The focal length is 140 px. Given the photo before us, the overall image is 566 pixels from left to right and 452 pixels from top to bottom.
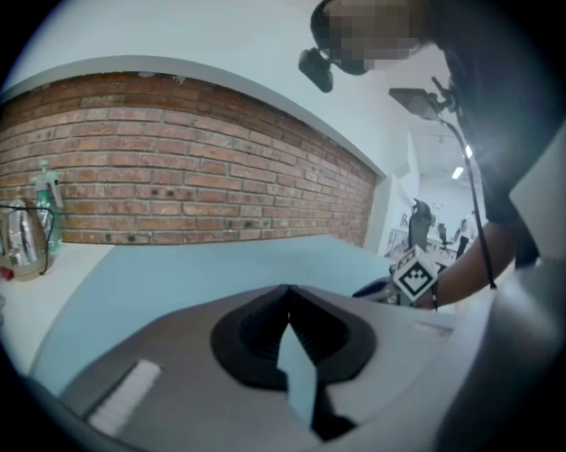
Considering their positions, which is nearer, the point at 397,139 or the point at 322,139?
the point at 322,139

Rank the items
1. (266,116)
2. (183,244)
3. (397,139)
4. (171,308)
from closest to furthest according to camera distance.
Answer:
(171,308) < (183,244) < (266,116) < (397,139)

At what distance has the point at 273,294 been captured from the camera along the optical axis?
0.297ft

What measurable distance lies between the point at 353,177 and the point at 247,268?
1098mm

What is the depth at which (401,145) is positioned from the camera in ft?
3.580

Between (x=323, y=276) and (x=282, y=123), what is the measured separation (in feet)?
2.313

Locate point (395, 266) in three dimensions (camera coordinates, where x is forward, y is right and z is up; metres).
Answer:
(0.254, 0.256, -0.095)

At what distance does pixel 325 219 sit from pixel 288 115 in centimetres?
69.9

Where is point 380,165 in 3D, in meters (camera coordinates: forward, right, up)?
(1.045, 0.908, 0.558)

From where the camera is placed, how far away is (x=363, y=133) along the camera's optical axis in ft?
2.502

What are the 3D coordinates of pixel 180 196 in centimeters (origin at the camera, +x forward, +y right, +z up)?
(43.4, -38.4, 10.8)

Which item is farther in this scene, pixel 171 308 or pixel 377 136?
pixel 377 136

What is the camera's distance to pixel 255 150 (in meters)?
0.548

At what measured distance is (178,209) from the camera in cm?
44.2

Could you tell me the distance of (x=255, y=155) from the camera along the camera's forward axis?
0.555 m

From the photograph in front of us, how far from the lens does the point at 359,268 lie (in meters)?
0.515

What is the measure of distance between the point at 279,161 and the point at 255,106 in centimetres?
28.0

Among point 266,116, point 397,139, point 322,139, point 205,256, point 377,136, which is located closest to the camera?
point 205,256

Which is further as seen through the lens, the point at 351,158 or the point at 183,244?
the point at 351,158

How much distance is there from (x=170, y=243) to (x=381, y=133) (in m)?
1.707

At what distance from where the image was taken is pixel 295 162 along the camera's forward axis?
2.242ft

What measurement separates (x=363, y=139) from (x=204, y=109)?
0.971m

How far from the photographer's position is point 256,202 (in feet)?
2.043
